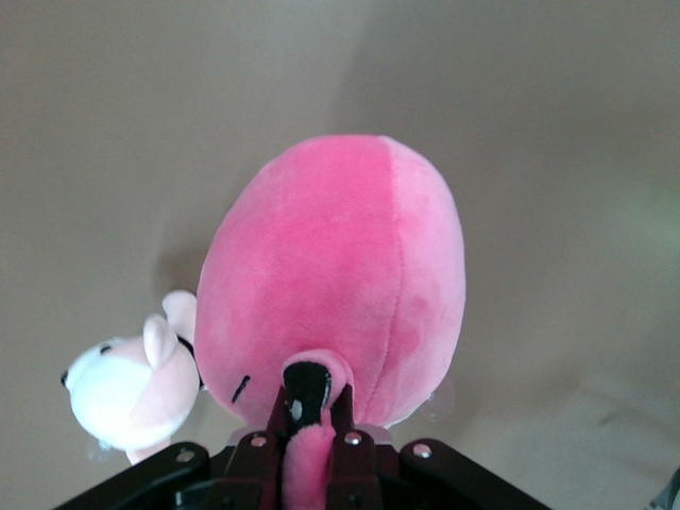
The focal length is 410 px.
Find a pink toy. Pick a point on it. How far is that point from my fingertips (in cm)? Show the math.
Where the fingertips would meet: pixel (315, 406), depth ≈ 16.4 cm
Pink toy: pixel (332, 287), depth ≈ 18.3 cm
Forward = object depth − fingertip depth = 18.3 − 16.4 = 1.9 cm
Right of the fingertips ≈ 0.6 cm
Down from the fingertips ≈ -4.6 cm
Distance = √(forward² + right² + down²) = √(1.9² + 0.6² + (-4.6)²) = 5.0 cm
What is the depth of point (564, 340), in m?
0.544
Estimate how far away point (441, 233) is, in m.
0.195
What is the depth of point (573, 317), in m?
0.532
